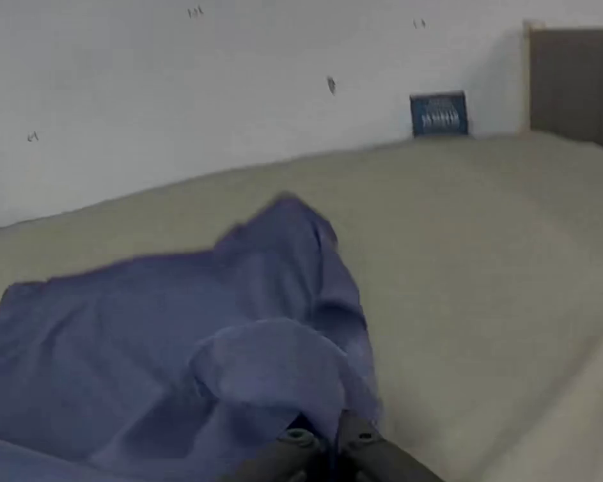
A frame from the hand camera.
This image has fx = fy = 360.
Question: Find which of the spot at pixel (275, 136) and the spot at pixel (522, 465) lies farther from the camera. Answer in JSON.
Answer: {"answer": "spot at pixel (275, 136)"}

Question: Give the depth of the spot at pixel (559, 266) relative to the camera. In m, please. Answer in JSON.
Answer: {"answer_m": 0.332}

Question: Any idea how far the spot at pixel (313, 141) is from the spot at pixel (275, 136)? In m, please. Answer in JSON.
Answer: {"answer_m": 0.111}

Question: From this vantage point, how far off is the spot at pixel (254, 209)? In m, please. Answer in JSON.
Answer: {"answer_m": 0.656}

Question: Guess how far the spot at pixel (313, 141) is from the lens. In m, please. Answer in JSON.
Answer: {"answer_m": 1.026}

